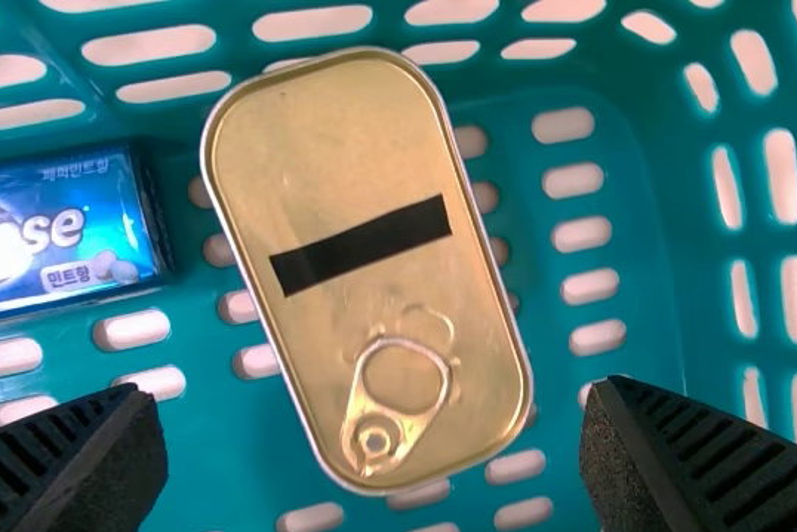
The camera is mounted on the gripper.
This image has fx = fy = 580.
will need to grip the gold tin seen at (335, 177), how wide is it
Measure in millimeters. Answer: 56 mm
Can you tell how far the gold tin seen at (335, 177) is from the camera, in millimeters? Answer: 132 mm
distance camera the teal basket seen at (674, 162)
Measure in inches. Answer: 7.2 in
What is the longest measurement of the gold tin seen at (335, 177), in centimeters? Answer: 10.0 cm
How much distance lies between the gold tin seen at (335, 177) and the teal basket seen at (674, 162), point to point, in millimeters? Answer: 115 mm
